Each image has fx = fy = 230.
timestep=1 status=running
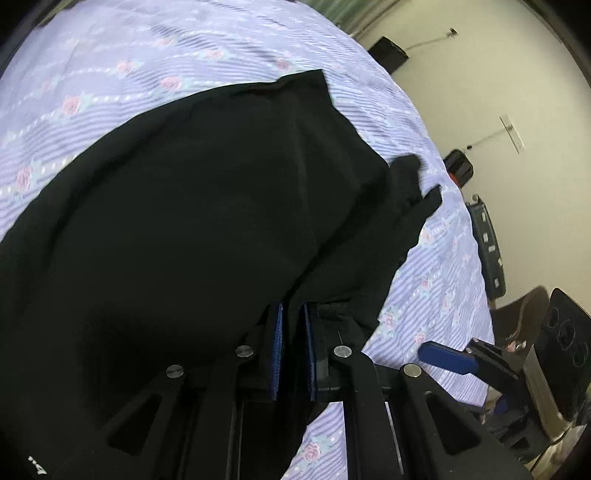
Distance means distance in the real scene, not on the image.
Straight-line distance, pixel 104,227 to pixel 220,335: 8 cm.
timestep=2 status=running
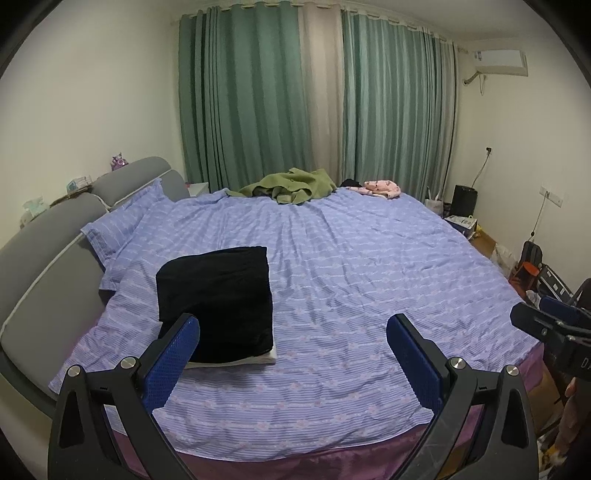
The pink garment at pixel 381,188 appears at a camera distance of 169 cm.
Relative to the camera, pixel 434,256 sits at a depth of 92 cm.
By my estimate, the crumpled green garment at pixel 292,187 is 151 cm from the camera.
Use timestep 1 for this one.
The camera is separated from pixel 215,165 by 12 cm.
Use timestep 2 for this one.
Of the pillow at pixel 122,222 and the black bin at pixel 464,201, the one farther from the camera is the black bin.
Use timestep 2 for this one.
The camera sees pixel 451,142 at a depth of 217 cm.
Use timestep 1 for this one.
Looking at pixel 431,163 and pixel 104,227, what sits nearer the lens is pixel 104,227.
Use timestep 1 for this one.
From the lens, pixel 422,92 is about 145 cm away.
